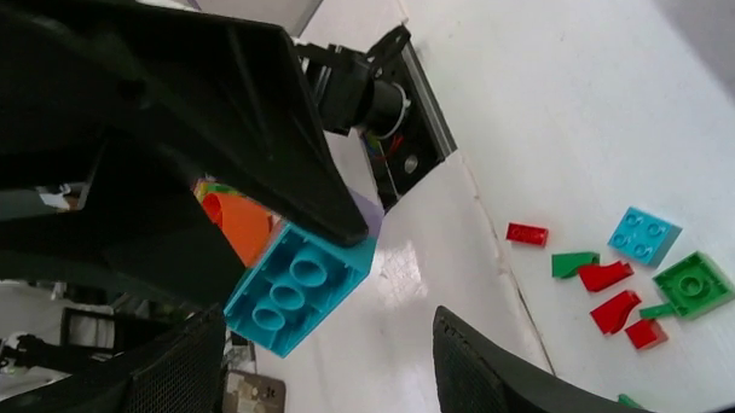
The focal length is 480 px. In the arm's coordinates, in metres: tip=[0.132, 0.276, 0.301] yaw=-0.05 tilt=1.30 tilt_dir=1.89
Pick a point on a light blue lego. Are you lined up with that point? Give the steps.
Light blue lego: pixel (642, 238)
Going straight down, the gripper lands at: (668, 346)
Gap right in the picture ≈ -0.001 m
Gap up in the picture ≈ 0.073 m
Picture right, in the arm's axes = (cos(yaw), sin(yaw)) = (cos(-0.05), sin(-0.05)) = (0.999, -0.050)
Picture up, in the arm's axes = (-sin(yaw), cos(yaw)) = (0.050, 0.999)
Move = gap right × picture right + gap up × picture up = -0.001 × (0.999, -0.050) + 0.073 × (0.050, 0.999) = (0.003, 0.073) m
New position = tip + move = (0.132, 0.276) + (0.003, 0.073) = (0.135, 0.349) m
Length of the move = √(0.003² + 0.073²) = 0.073 m
Lined up (within 0.02 m)? 0.073 ≥ 0.02, so no
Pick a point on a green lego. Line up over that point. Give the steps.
Green lego: pixel (693, 284)
Going straight down, the gripper lands at: (668, 346)
Gap right in the picture ≈ 0.023 m
Gap up in the picture ≈ 0.038 m
Picture right, in the arm's axes = (cos(yaw), sin(yaw)) = (cos(-0.05), sin(-0.05)) = (0.999, -0.050)
Picture up, in the arm's axes = (-sin(yaw), cos(yaw)) = (0.050, 0.999)
Move = gap right × picture right + gap up × picture up = 0.023 × (0.999, -0.050) + 0.038 × (0.050, 0.999) = (0.025, 0.037) m
New position = tip + move = (0.132, 0.276) + (0.025, 0.037) = (0.157, 0.313) m
Length of the move = √(0.025² + 0.037²) = 0.045 m
Lined up already (within 0.02 m)? 0.045 ≥ 0.02, so no
